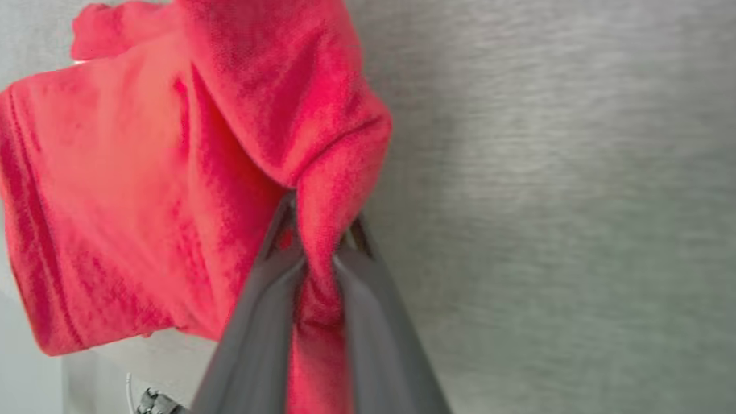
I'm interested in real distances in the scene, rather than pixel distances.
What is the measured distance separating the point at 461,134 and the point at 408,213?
2.9cm

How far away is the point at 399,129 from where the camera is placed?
4.98 inches

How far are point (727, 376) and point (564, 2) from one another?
0.325ft

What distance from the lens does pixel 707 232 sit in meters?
0.100

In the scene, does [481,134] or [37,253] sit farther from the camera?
[37,253]

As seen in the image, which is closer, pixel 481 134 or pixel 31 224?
pixel 481 134

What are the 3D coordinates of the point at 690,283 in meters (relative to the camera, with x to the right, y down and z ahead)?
(0.076, 0.018, 0.103)

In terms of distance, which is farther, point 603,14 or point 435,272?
point 435,272

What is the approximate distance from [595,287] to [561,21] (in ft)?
0.229

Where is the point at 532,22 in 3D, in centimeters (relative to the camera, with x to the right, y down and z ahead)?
(4.4, -5.0, 10.7)

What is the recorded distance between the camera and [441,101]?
4.73 inches

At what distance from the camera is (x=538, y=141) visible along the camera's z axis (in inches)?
4.39

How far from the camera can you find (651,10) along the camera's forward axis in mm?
97

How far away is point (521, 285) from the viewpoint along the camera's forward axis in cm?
12.0

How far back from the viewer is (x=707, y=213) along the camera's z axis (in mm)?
99

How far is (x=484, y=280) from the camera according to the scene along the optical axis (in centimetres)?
12.4

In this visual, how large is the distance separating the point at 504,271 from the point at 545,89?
52mm

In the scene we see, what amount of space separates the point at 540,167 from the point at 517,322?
0.148ft

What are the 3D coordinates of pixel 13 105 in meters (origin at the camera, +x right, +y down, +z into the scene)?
(-0.164, -0.046, 0.155)

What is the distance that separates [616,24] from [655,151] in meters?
0.032

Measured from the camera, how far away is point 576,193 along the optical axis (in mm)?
110
